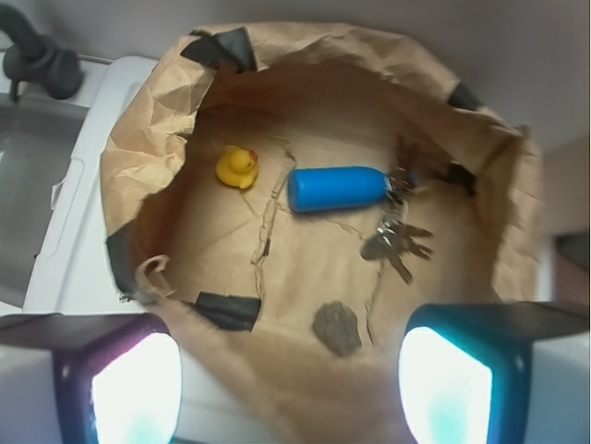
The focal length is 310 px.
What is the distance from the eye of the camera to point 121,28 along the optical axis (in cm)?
23.8

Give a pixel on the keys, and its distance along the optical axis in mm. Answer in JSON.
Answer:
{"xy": [396, 240], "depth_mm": 260}

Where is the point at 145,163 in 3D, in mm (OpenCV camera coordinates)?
(-62, -29, 139)

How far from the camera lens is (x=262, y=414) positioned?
0.373 feet

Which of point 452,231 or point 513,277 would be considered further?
point 452,231

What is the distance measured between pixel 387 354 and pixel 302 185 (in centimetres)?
15.2

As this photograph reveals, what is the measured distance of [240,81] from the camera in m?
0.231

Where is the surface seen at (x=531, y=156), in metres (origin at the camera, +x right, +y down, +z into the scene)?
(0.141, -0.039, 0.160)

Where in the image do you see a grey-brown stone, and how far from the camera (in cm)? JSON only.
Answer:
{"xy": [337, 328], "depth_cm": 23.9}

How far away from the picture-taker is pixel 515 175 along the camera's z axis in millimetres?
163

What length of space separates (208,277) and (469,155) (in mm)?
213

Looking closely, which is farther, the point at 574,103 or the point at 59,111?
the point at 59,111

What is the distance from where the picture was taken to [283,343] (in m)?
0.236

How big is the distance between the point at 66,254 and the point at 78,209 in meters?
0.037

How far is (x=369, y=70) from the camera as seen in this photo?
0.195m

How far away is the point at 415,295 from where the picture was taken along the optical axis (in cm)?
25.5

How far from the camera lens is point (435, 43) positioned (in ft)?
0.653

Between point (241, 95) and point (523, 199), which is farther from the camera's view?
point (241, 95)

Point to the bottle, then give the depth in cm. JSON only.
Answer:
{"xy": [339, 187], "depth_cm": 23.4}

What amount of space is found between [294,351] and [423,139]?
0.680ft
